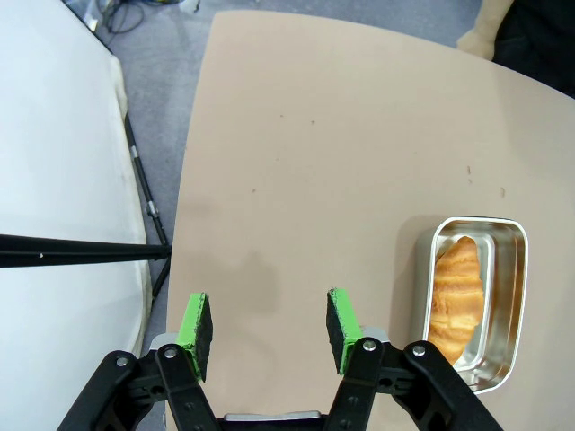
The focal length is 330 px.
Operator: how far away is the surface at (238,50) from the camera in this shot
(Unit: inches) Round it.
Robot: approx. 13 inches
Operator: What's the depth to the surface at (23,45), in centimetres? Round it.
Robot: approx. 59 centimetres
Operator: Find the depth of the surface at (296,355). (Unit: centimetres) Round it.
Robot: approx. 32 centimetres
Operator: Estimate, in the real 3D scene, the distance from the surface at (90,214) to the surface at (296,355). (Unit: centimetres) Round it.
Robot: approx. 78 centimetres
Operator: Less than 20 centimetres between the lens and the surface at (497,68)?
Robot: no
